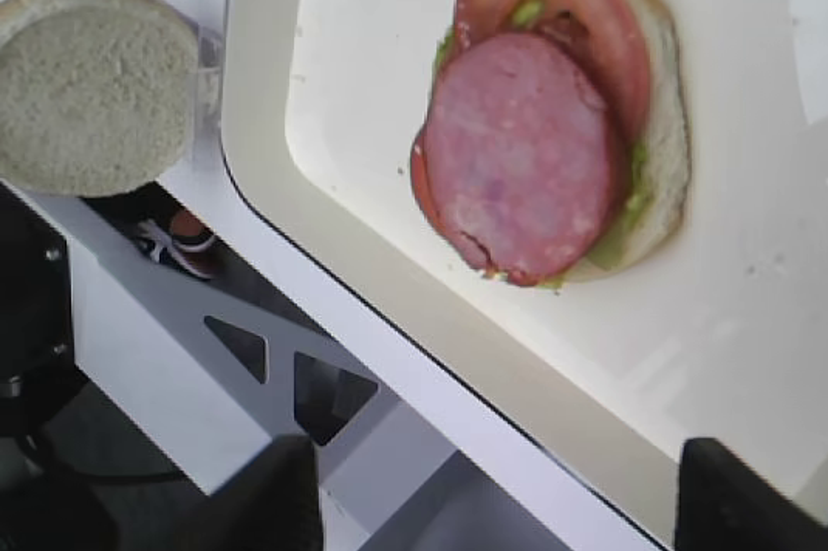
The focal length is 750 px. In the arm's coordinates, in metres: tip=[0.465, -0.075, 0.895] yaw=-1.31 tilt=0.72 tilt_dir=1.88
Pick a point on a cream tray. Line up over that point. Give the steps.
Cream tray: pixel (743, 311)
Going straight down, the gripper lands at: (783, 283)
Error right in the picture ~ -0.009 m
Error up in the picture ~ -0.011 m
Picture right, in the arm's axes = (cos(yaw), sin(yaw)) = (cos(-1.31), sin(-1.31)) = (0.258, -0.966)
Picture up, in the arm's axes = (-sin(yaw), cos(yaw)) = (0.966, 0.258)
Move = error right * picture right + error up * picture up = -0.009 * (0.258, -0.966) + (-0.011) * (0.966, 0.258) = (-0.013, 0.006) m
Goal = tip + move = (0.465, -0.075) + (-0.013, 0.006) = (0.452, -0.069) m
Distance to move = sqrt((-0.013)**2 + 0.006**2) = 0.014 m
Lined up before moving (within 0.02 m)? 0.014 < 0.02, so yes
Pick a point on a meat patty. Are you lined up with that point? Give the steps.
Meat patty: pixel (522, 150)
Going straight down, the gripper lands at: (783, 283)
Error right in the picture ~ -0.057 m
Error up in the picture ~ 0.033 m
Picture right, in the arm's axes = (cos(yaw), sin(yaw)) = (cos(-1.31), sin(-1.31)) = (0.258, -0.966)
Picture up, in the arm's axes = (-sin(yaw), cos(yaw)) = (0.966, 0.258)
Move = error right * picture right + error up * picture up = -0.057 * (0.258, -0.966) + 0.033 * (0.966, 0.258) = (0.017, 0.064) m
Goal = tip + move = (0.465, -0.075) + (0.017, 0.064) = (0.482, -0.011) m
Distance to move = sqrt(0.017**2 + 0.064**2) = 0.066 m
Lined up (within 0.02 m)? 0.066 >= 0.02, so no
